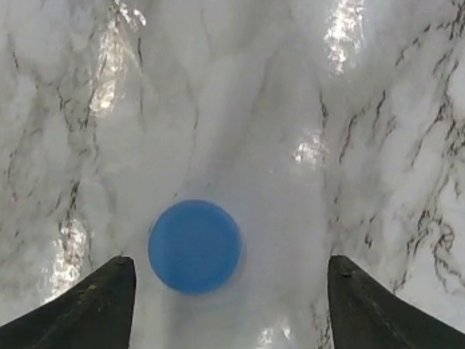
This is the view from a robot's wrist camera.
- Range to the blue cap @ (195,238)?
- Its depth is about 18.7 centimetres.
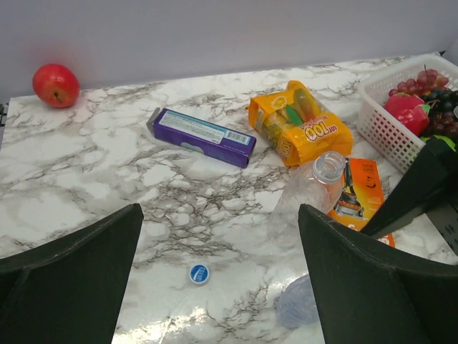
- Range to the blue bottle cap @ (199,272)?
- Its depth is about 40.2 centimetres.
